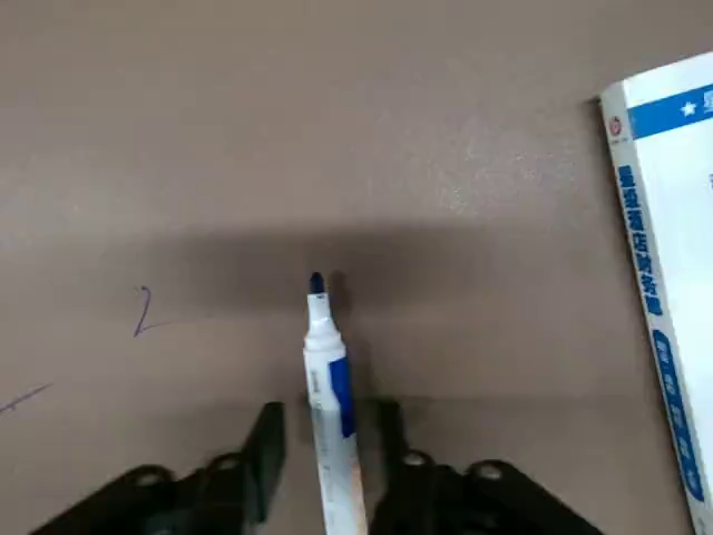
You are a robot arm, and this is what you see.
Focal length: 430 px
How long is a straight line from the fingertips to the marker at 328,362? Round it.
Around 3 cm to the marker at 328,362.
